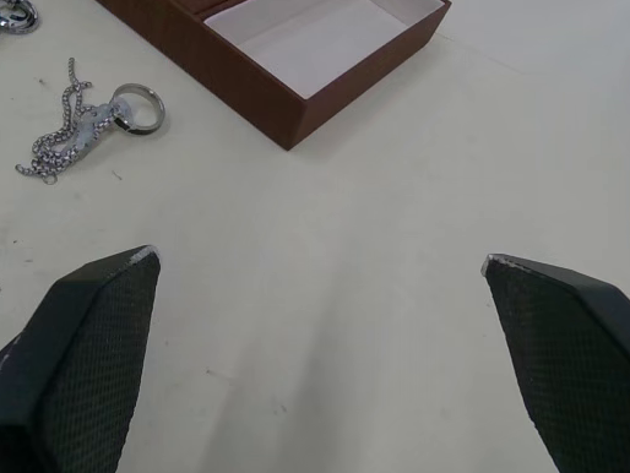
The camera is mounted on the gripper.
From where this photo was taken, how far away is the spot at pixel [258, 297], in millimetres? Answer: Roughly 169 millimetres from the viewpoint.
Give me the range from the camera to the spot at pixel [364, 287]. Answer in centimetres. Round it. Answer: Depth: 19 centimetres.
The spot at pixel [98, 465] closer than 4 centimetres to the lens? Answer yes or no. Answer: No
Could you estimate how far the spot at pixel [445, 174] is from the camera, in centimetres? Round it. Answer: Roughly 24 centimetres.
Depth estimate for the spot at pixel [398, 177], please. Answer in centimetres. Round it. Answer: Somewhere near 23 centimetres.
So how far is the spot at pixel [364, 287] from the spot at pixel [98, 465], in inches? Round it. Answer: roughly 5 inches
